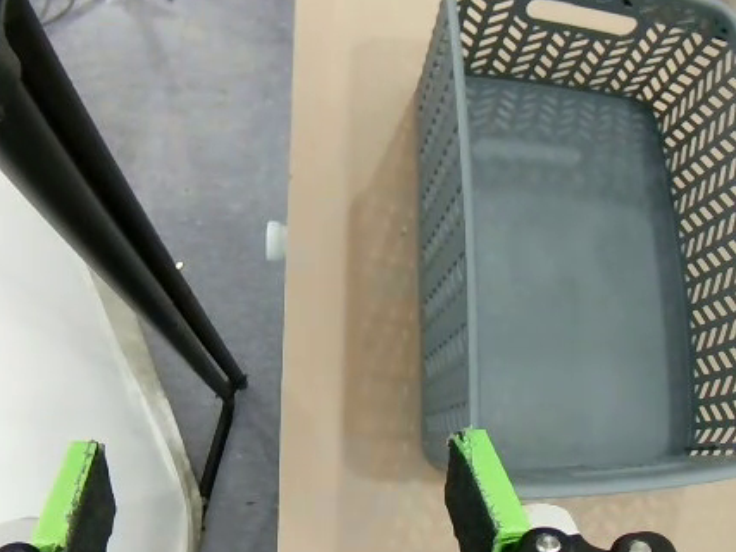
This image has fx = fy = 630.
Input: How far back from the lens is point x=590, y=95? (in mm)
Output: 465 mm.
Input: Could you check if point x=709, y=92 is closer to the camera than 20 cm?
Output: no
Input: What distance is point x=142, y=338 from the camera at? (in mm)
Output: I'd say 1202 mm.
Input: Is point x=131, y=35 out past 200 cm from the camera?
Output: no
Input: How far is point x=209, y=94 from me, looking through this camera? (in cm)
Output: I'd say 142 cm.
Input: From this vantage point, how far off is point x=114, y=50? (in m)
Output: Maybe 1.43 m.
